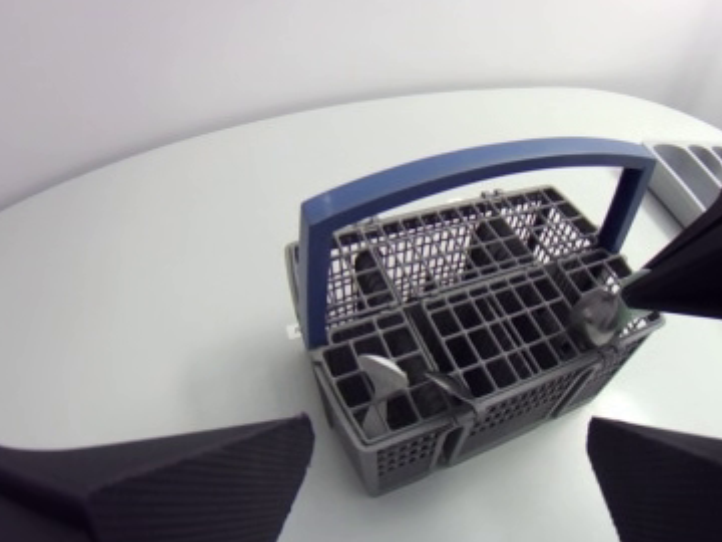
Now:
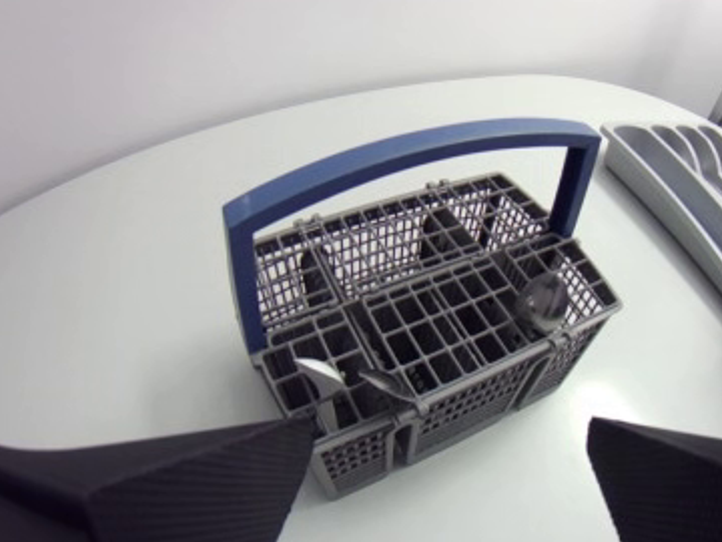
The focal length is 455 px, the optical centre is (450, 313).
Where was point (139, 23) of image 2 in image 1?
[187, 13]
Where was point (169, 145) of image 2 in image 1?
[212, 137]
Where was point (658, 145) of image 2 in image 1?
[695, 165]
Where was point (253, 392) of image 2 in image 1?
[297, 388]
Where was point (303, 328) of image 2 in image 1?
[364, 327]
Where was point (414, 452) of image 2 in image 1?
[457, 454]
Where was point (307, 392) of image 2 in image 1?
[368, 390]
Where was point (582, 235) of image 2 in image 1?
[628, 252]
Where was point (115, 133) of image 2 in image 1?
[157, 122]
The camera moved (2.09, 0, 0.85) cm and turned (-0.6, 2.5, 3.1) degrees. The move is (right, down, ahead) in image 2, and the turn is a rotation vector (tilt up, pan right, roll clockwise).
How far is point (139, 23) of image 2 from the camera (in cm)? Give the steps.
Match in image 1: (187, 13)
Lens distortion: too large to triangulate
Estimated depth ≈ 38.0 cm
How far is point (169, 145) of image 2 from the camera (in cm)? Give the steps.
Match in image 1: (212, 137)
Lens distortion: too large to triangulate
Estimated depth ≈ 51.5 cm
